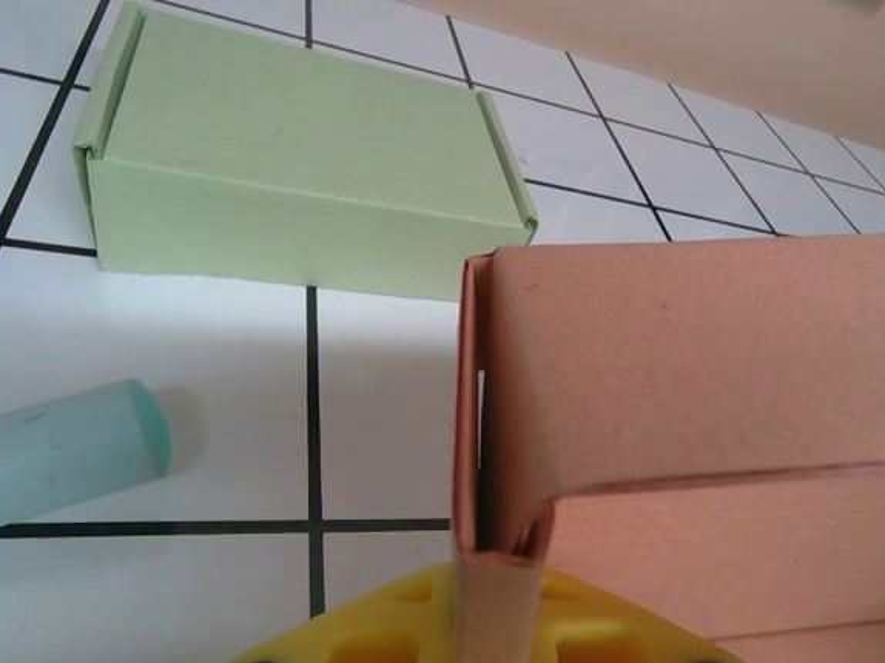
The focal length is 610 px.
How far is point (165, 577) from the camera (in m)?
0.151
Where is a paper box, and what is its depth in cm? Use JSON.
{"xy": [713, 372], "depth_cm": 5.8}
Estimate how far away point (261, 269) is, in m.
0.218
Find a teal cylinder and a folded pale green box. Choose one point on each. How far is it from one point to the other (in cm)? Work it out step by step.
Teal cylinder: pixel (73, 447), depth ≈ 13.2 cm
Folded pale green box: pixel (298, 154), depth ≈ 21.0 cm
Difference across the image ≈ 9.6 cm
Depth difference = 21.0 − 13.2 = 7.8 cm
Distance = √(difference across the image² + depth difference²) = √(9.6² + 7.8²) = 12.4 cm
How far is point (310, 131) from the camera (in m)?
0.221
